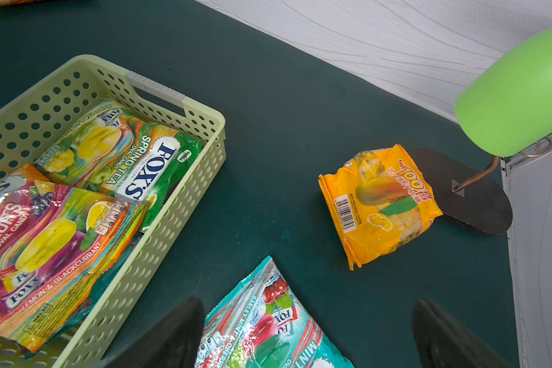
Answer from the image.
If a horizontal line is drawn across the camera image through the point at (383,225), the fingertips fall below it.
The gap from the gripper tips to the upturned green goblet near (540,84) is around 25.1 cm.
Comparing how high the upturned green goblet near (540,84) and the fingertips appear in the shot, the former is higher.
